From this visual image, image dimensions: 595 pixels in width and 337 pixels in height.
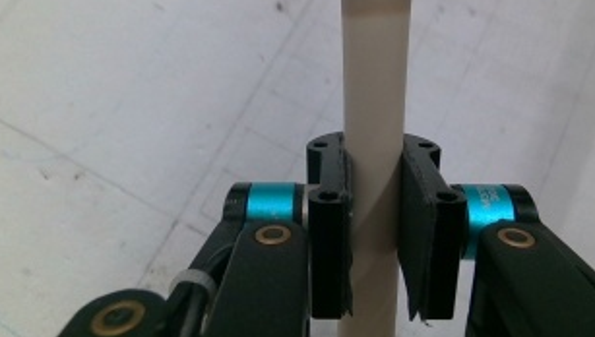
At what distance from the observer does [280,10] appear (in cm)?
19.1

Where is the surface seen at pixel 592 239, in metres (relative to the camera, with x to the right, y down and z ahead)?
(0.116, 0.028, 0.158)

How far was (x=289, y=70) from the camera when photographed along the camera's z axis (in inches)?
7.23

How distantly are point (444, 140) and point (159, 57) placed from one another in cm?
13.0

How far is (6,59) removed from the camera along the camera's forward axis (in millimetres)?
198

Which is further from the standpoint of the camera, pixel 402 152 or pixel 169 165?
pixel 169 165

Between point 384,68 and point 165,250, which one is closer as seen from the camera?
point 384,68

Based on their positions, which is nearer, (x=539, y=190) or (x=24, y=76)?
(x=539, y=190)

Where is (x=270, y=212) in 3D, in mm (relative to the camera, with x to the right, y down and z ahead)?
(-5, 8, 82)

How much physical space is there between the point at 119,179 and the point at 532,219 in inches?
6.17

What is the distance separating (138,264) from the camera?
17.1 centimetres

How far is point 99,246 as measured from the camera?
174 millimetres

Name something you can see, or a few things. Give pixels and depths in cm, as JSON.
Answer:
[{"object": "pale shaft", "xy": [375, 62], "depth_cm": 8.2}]

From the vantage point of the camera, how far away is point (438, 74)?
0.579 ft

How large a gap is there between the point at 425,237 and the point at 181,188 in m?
0.122

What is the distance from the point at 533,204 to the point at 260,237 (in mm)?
52

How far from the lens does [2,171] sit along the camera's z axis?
0.608 feet

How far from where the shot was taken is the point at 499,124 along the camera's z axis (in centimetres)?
17.0
